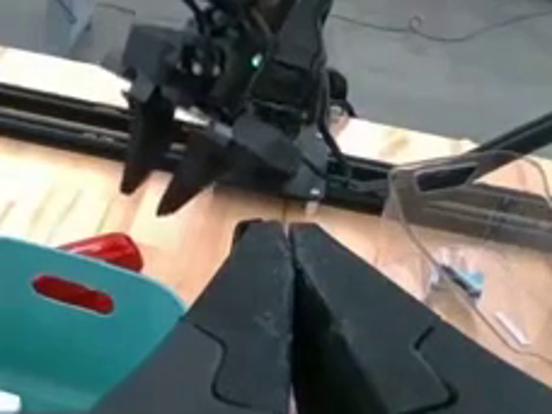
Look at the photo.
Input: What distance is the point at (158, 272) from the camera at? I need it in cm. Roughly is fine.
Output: 69 centimeters.
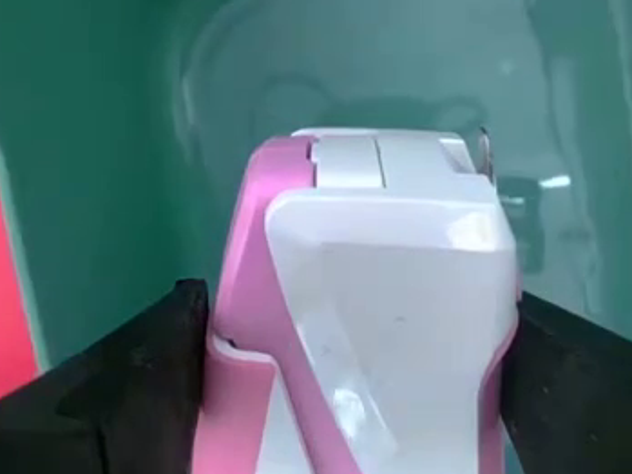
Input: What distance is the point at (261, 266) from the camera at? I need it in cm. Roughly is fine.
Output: 8 centimeters.
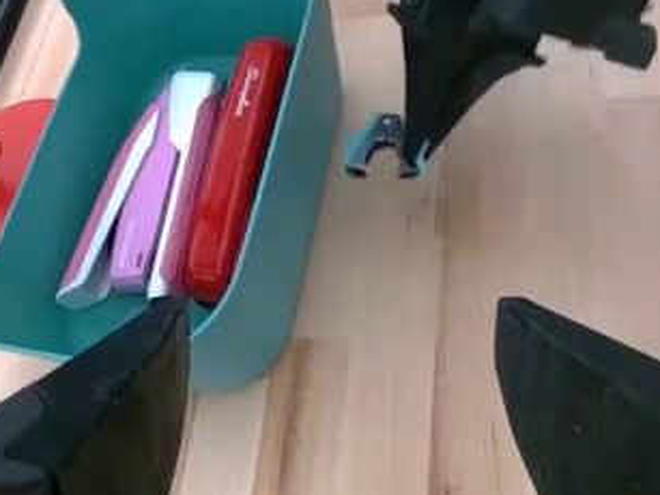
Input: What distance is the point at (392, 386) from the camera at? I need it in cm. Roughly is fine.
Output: 38 centimeters.
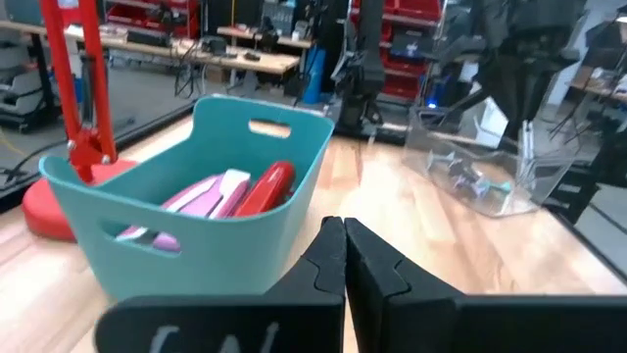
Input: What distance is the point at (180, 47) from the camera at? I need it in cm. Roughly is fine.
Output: 210 centimeters.
